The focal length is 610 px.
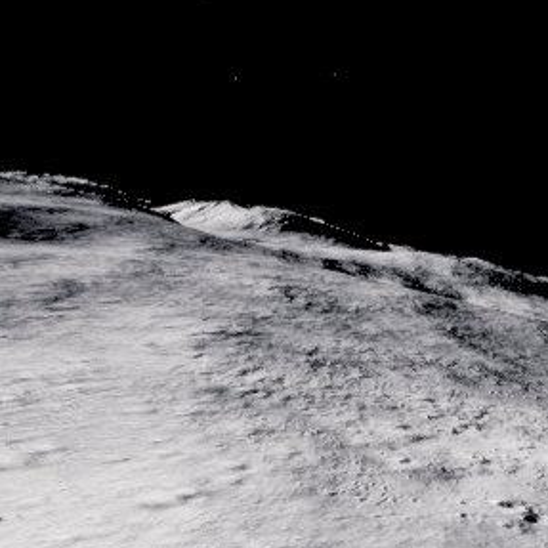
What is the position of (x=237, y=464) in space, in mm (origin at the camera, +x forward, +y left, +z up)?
(20682, 1330, -6335)

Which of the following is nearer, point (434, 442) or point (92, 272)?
point (434, 442)

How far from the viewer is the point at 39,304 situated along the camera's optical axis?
5320cm

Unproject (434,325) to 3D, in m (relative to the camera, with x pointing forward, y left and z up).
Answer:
(76.79, -18.84, -6.19)

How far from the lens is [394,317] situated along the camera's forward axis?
7687cm

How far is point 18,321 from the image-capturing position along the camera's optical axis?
46353mm

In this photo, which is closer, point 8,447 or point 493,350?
point 8,447

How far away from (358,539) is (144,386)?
1977 centimetres

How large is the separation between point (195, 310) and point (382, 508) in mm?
44667

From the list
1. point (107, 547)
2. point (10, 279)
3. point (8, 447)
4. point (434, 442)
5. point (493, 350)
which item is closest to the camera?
point (107, 547)

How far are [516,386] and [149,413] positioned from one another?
116 feet

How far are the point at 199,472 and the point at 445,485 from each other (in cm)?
794

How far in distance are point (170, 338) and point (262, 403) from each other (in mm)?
17557

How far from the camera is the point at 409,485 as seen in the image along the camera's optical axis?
20.2 m

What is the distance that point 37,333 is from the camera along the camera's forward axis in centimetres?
4362

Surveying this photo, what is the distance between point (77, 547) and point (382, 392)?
28493mm

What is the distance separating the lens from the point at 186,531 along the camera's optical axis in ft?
47.8

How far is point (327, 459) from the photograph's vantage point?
74.1 feet

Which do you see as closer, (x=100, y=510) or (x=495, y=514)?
(x=100, y=510)

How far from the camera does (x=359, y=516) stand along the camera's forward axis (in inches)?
660

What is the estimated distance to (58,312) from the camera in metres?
51.4

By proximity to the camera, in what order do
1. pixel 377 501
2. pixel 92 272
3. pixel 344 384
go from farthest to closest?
pixel 92 272
pixel 344 384
pixel 377 501

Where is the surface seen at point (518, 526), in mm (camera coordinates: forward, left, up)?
(17530, -6369, -6696)
